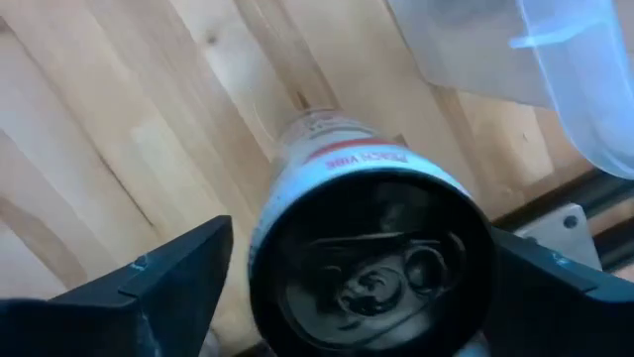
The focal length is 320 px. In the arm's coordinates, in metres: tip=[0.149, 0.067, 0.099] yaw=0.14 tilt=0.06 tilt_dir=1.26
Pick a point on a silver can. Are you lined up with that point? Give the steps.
Silver can: pixel (371, 233)
Where the gripper would land: (346, 231)
Gap right in the picture ≈ 0.004 m
Gap up in the picture ≈ 0.013 m
Picture right, in the arm's axes = (cos(yaw), sin(yaw)) = (cos(0.14), sin(0.14)) = (0.990, 0.140)
Picture up, in the arm's axes = (-sin(yaw), cos(yaw)) = (-0.140, 0.990)
Move = gap right * picture right + gap up * picture up = 0.004 * (0.990, 0.140) + 0.013 * (-0.140, 0.990) = (0.002, 0.013) m
Target = tip + move = (0.149, 0.067) + (0.002, 0.013) = (0.151, 0.080) m
Distance to move = sqrt(0.002^2 + 0.013^2) = 0.013 m
Lined up (within 0.02 m)? 0.013 < 0.02, so yes
